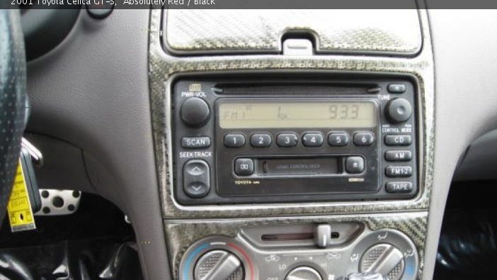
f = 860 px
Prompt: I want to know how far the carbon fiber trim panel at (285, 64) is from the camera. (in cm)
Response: ~70.1 centimeters.

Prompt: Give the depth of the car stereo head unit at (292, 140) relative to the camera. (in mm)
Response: ~708 millimeters.

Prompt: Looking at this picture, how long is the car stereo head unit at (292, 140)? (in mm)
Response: ~203 millimeters.

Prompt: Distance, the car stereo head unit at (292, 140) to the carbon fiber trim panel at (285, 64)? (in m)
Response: ~0.063 meters.

